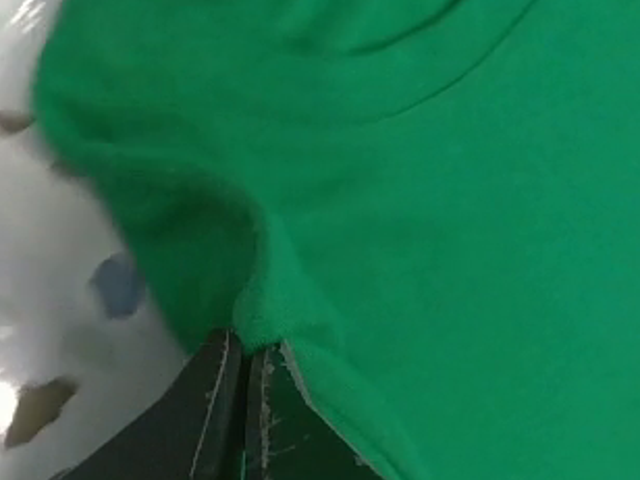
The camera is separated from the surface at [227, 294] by 7.5 inches.
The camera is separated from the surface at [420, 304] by 9.4 inches.
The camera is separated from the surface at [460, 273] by 9.5 inches.
